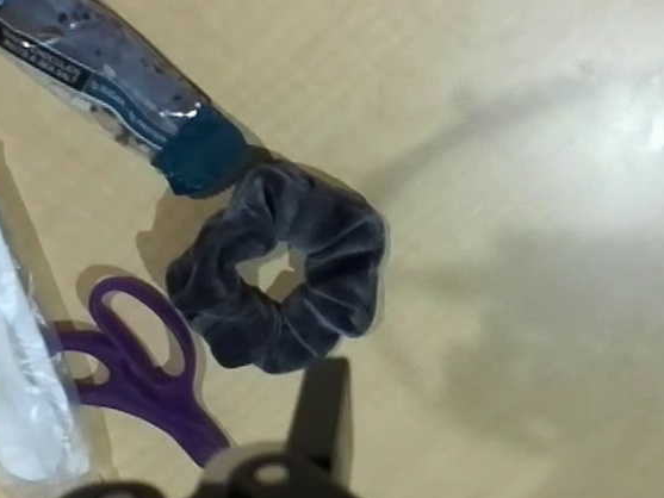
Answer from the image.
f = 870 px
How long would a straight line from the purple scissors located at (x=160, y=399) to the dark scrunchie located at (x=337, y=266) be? 0.112 meters
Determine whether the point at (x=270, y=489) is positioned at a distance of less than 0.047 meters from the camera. Nope
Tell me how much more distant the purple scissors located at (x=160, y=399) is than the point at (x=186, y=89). 0.073 meters
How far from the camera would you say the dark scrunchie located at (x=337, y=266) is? 0.404 meters
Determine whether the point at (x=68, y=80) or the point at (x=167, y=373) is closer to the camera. The point at (x=68, y=80)
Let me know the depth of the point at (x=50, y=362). 0.397 meters
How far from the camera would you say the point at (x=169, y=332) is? 0.422 meters
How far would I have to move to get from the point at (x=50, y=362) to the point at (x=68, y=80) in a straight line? 0.125 meters
